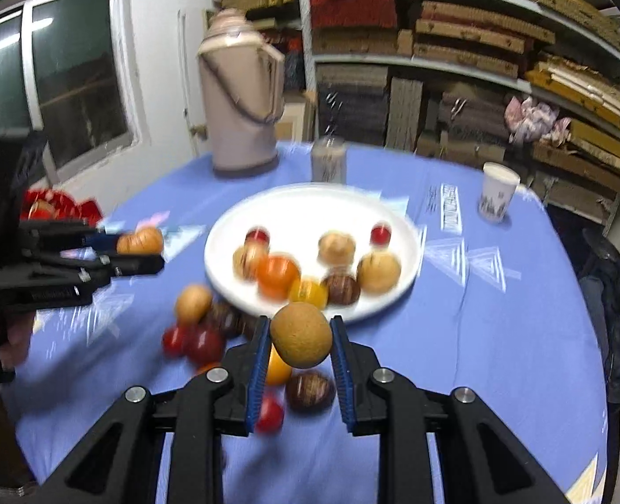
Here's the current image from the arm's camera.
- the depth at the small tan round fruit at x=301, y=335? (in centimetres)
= 10
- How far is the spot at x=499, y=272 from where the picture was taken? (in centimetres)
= 30
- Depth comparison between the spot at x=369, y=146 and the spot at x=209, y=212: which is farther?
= spot at x=369, y=146
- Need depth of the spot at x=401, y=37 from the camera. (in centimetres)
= 93
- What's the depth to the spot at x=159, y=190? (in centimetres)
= 54
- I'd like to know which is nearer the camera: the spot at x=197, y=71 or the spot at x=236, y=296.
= spot at x=236, y=296
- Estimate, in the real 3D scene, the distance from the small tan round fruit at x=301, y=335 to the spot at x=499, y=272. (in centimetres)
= 32
